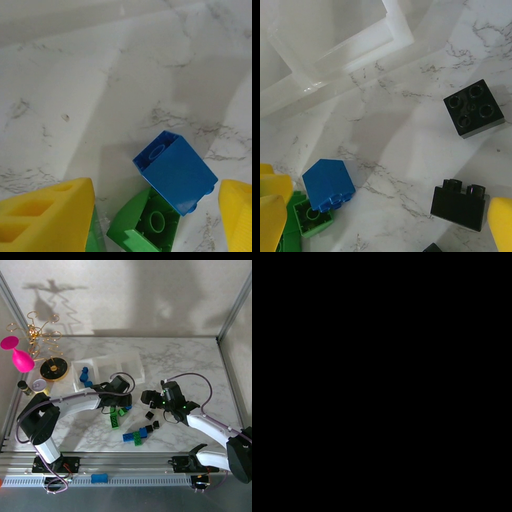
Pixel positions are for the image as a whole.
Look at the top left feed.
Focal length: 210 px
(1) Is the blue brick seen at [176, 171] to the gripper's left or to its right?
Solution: right
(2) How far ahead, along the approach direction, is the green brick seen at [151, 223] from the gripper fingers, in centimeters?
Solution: 1.1 centimeters
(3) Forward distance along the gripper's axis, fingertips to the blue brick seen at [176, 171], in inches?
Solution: 0.8 inches
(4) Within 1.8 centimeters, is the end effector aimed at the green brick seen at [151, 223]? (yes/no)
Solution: no
